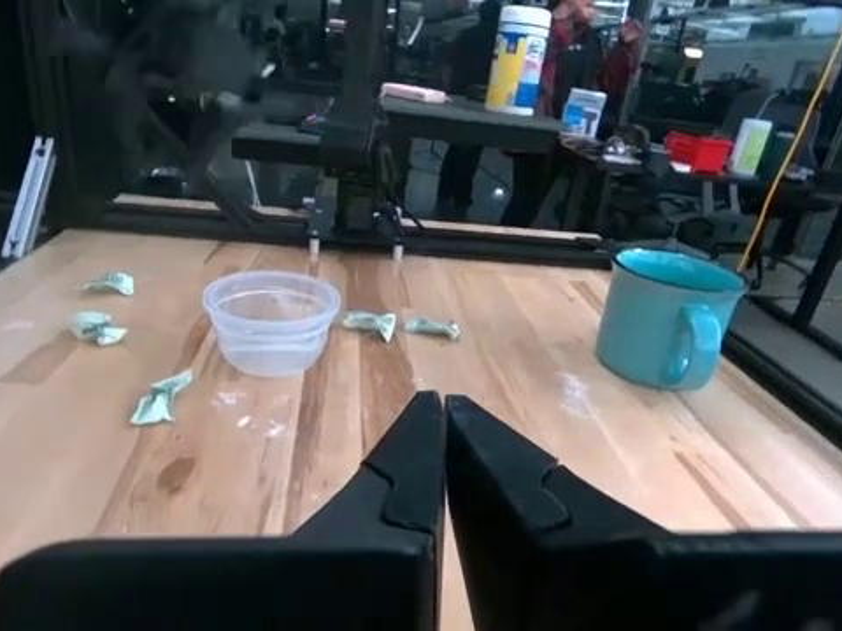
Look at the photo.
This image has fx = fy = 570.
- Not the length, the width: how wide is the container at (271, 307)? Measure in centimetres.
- about 8.9 centimetres
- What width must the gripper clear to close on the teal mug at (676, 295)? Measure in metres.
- about 0.096 metres
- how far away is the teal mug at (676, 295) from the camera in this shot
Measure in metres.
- about 0.448 metres
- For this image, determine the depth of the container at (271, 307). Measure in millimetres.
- about 506 millimetres
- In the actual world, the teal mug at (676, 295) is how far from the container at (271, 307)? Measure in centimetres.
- about 33.7 centimetres
